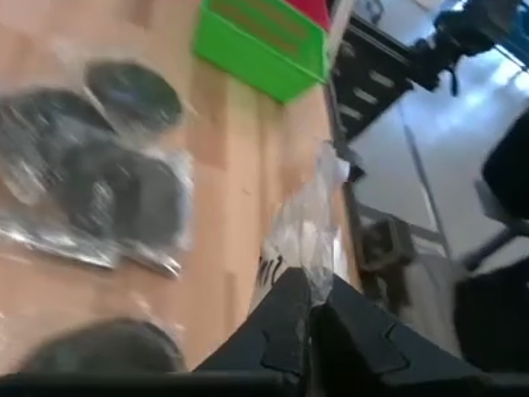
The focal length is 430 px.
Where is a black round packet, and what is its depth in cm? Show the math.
Position in the image: (116, 347)
Edge pixels: (29, 354), (174, 343)
Size in the image = √((174 - 29)² + (354 - 343)²) = 145 px
Physical size ≈ 8.2 cm
Distance = focal length × physical size / size in the image = 430 × 8.2 / 145 = 24.3 cm
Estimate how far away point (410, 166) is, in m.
2.436
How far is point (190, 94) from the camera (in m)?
0.418
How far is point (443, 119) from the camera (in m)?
3.117
